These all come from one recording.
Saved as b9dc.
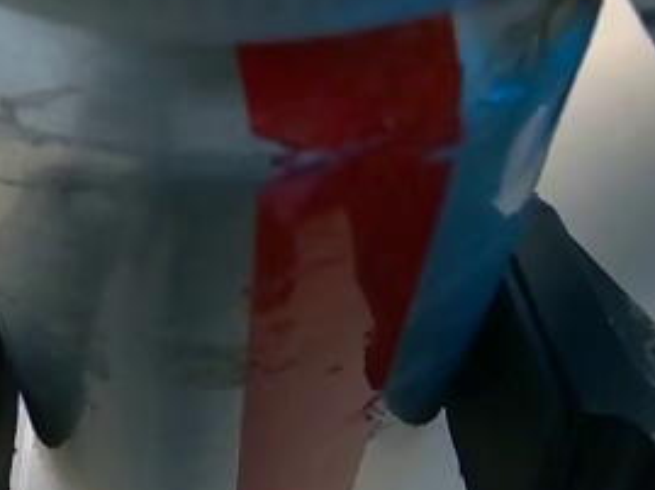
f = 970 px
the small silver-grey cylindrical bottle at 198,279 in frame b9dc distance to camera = 2.9 inches
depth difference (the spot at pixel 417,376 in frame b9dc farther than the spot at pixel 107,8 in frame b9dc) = 1.8 inches
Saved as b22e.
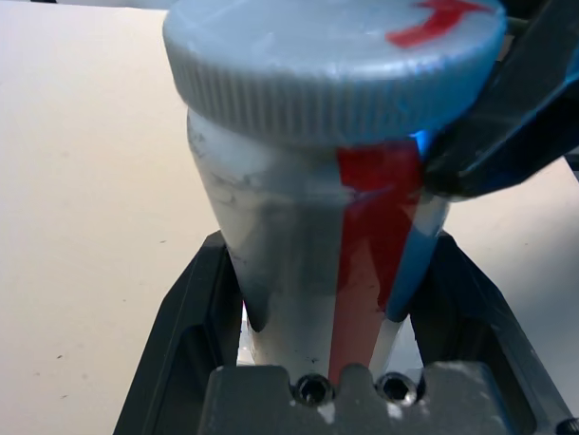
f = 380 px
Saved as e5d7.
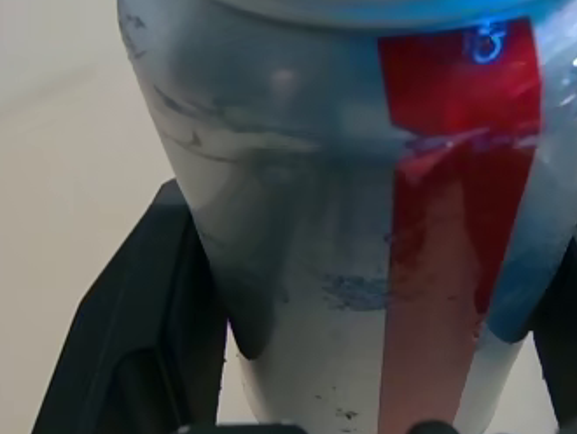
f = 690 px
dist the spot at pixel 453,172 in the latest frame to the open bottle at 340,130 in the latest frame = 0.5 inches
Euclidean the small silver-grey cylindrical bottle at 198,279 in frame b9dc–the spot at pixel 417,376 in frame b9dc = 1.4 inches
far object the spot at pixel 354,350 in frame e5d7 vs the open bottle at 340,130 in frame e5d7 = the spot at pixel 354,350 in frame e5d7
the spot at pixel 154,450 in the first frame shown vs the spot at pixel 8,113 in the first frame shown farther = the spot at pixel 154,450 in the first frame shown
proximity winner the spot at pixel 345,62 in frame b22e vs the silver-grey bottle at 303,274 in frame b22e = the spot at pixel 345,62 in frame b22e
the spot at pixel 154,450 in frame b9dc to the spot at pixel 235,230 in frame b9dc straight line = 1.4 inches
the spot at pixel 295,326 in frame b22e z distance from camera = 3.8 inches
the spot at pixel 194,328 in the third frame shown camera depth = 3.7 inches
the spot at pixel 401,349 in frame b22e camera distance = 8.2 inches
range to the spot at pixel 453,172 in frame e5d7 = 2.4 inches
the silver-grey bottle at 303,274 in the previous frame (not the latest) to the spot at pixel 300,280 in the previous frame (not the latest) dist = 0.1 inches
